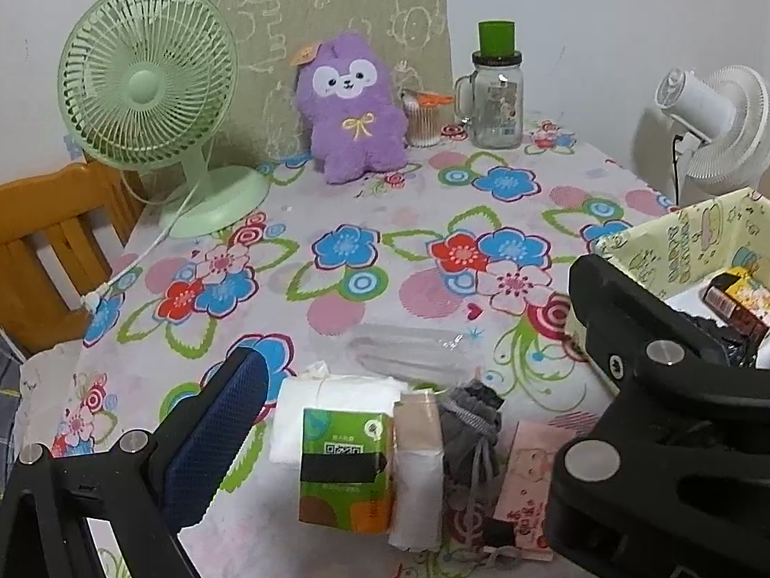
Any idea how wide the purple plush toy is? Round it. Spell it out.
five inches
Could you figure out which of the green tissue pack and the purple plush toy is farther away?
the purple plush toy
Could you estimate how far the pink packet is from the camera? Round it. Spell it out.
eight inches
